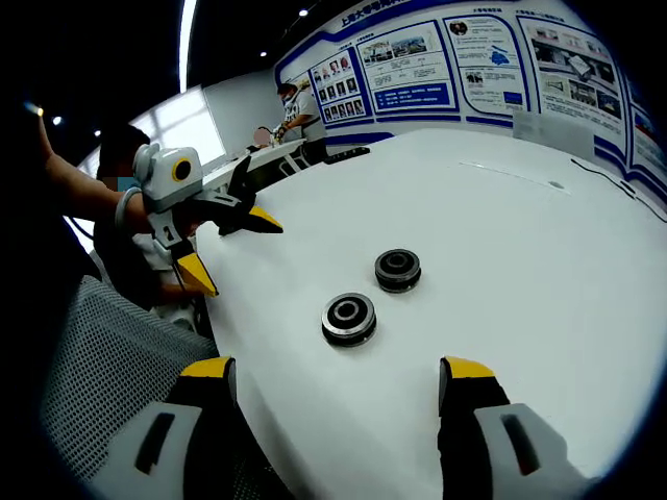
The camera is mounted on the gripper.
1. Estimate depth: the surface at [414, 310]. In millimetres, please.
Looks like 174mm.
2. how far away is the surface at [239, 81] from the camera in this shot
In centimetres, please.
I'd estimate 313.8cm.
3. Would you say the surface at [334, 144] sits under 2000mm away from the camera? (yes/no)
No.
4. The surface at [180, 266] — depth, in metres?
Its depth is about 0.172m.
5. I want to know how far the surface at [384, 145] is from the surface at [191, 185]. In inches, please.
approx 28.5in
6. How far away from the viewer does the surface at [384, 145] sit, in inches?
I'd estimate 29.4in.
